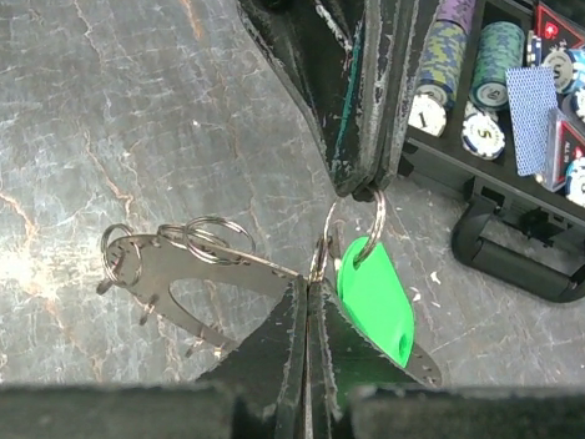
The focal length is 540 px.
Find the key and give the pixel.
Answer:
[376, 301]

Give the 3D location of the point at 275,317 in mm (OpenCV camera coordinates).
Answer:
(-4, 20, 112)

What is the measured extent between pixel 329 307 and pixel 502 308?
372mm

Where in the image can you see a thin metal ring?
[351, 216]

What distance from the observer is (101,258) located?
368 millimetres

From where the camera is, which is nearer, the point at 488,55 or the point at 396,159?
the point at 396,159

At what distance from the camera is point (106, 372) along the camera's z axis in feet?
1.13

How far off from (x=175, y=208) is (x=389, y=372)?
1.076ft

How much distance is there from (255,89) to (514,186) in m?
0.22

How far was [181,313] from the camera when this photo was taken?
370 mm

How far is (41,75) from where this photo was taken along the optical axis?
0.40 metres

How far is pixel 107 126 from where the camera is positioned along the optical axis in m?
0.40

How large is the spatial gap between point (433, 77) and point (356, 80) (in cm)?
30.6

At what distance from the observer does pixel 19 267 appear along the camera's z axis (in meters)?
0.35

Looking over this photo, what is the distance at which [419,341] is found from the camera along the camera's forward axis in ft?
1.36

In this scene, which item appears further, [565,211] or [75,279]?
[565,211]

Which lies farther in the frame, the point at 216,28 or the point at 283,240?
the point at 216,28

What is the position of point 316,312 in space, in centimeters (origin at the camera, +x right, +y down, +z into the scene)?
(0.5, 2.0, 11.5)

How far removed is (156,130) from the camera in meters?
0.41
